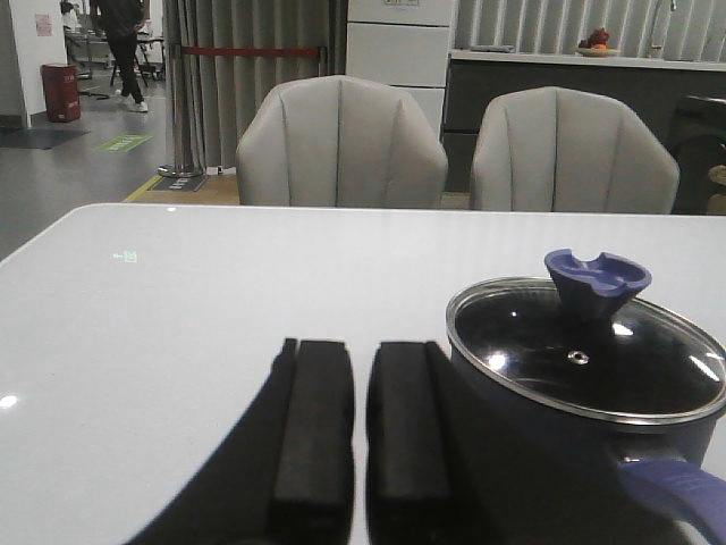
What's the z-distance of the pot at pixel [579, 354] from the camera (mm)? It's 322 millimeters away.
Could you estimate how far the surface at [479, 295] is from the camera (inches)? Its depth is about 16.4 inches.
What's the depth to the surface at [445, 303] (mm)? 597 millimeters or so.
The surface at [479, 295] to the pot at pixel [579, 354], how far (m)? Best guess: 0.105 meters.
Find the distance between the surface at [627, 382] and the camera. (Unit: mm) Close to 304 millimeters.
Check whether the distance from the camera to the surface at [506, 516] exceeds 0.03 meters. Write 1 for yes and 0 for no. 1
